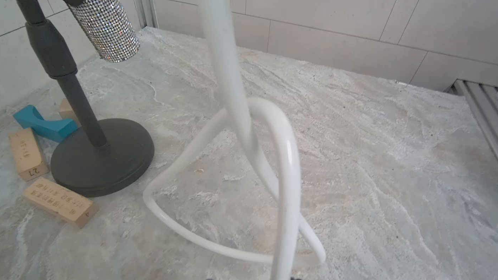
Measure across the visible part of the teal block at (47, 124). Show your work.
Real size ≈ 8.0 cm
Edges: (15, 113), (71, 133)
Size in the image = √((71 - 15)² + (133 - 113)²) = 59 px
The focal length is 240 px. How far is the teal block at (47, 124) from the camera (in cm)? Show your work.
Distance = focal length × real size / size in the image = 240 × 8.0 / 59 = 32.5 cm
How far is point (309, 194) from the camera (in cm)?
28.9
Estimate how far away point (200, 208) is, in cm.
26.6
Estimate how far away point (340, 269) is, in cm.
23.4
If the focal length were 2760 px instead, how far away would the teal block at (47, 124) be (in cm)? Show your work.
Distance = focal length × real size / size in the image = 2760 × 8.0 / 59 = 374.2 cm
